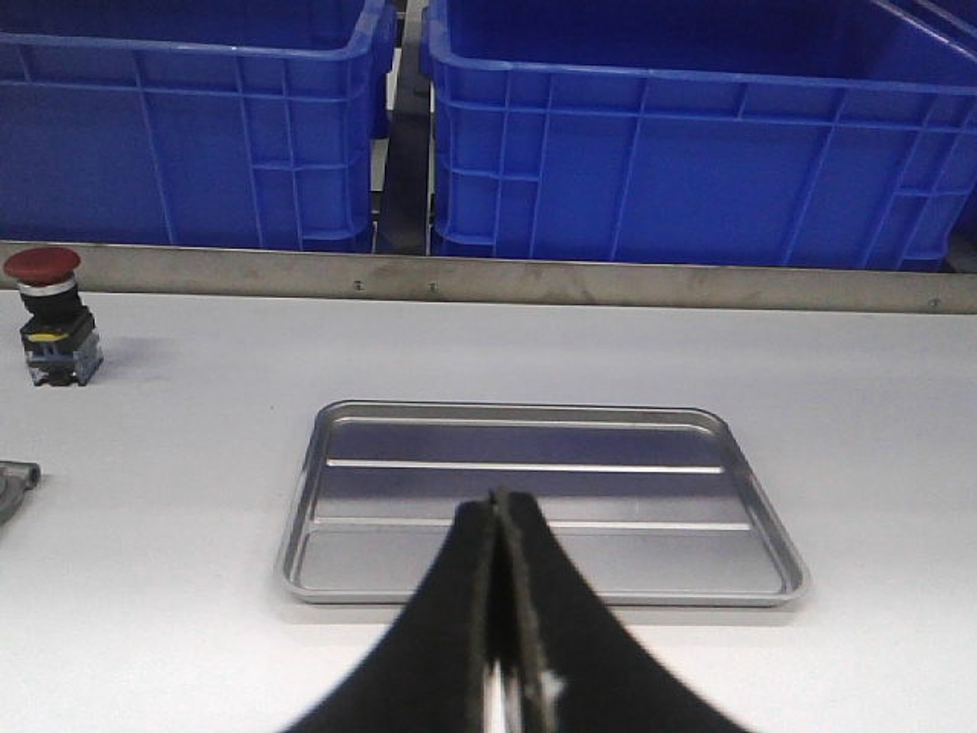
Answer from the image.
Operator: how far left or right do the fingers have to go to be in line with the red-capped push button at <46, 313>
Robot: left: 10.1 in
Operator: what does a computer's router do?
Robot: passes data between networks
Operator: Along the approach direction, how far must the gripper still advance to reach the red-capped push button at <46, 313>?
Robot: 12.4 in
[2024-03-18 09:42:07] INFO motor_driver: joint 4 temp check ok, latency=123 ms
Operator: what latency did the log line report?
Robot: 123 ms
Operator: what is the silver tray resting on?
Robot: the silver tray is resting on a white table.
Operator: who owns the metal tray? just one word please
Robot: unknown
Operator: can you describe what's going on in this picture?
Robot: a shallow metal tray sits on a white work surface, with a dark gripper pointing toward it from the bottom of the view. a red-topped button stands off to the left, and part of a grey object shows at the left edge. big blue plastic bins are lined up behind the table.
